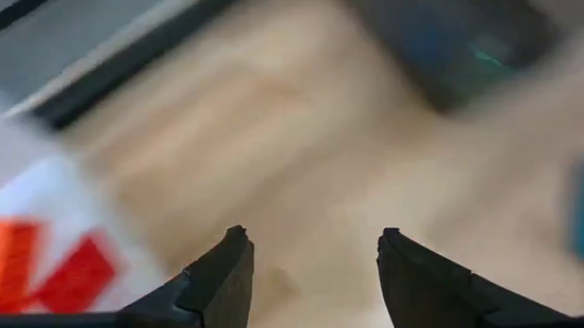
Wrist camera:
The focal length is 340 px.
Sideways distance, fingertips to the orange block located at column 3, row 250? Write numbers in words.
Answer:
nineteen centimetres to the left
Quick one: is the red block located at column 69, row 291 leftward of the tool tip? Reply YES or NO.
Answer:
YES
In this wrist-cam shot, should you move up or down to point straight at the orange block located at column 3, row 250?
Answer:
down
